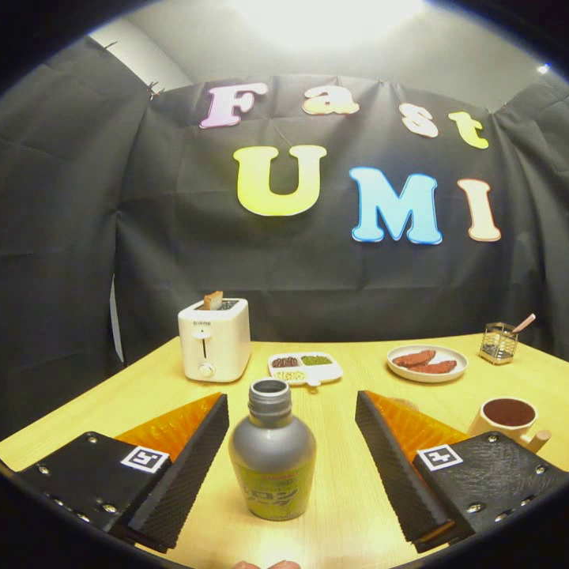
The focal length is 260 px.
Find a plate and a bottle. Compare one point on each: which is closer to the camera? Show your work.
Plate: pixel (302, 374), depth ≈ 48.2 cm
Bottle: pixel (273, 447), depth ≈ 12.2 cm
Comparison: 12.2 < 48.2
Closer: bottle
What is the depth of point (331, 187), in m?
0.747
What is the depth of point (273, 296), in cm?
76.9
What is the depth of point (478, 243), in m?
0.772
